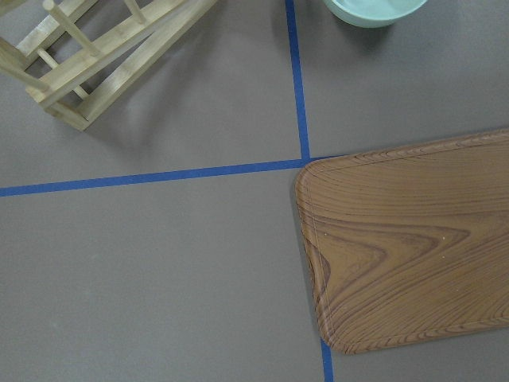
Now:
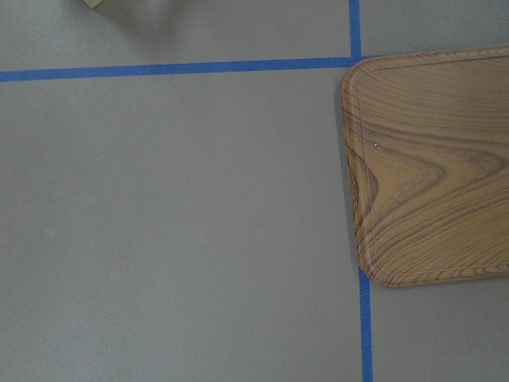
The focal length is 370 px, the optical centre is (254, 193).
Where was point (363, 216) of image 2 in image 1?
[320, 295]
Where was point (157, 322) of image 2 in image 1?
out of view
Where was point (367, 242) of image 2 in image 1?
[324, 317]
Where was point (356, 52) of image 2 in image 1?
[306, 154]
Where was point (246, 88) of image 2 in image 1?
[216, 190]
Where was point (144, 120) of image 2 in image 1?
[130, 222]
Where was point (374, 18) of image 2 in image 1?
[319, 126]
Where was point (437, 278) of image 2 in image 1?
[386, 345]
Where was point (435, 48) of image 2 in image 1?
[371, 148]
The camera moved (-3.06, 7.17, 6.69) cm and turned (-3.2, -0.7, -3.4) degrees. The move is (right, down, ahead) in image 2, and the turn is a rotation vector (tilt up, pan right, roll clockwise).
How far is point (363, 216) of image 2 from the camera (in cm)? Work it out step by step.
In image 1: (320, 295)
Lens distortion: small
Corrected for the turn = (320, 295) rotated by (3.2, 0.7, 3.4) degrees = (318, 277)
Disparity in y = 277 − 216 = 61 px
Pixels from centre = 277 − 193 = 84 px
Depth = (focal length × move down − pixels from centre × move ahead) ÷ disparity = (370 × 7.17 − 84 × 6.69) ÷ 61 = (2652.9 − 561.96) ÷ 61 = 2090.94 ÷ 61 = 34.3 cm
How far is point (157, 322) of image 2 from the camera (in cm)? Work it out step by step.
In image 1: out of view, so can't triangulate
Depth ≈ 35.8 cm
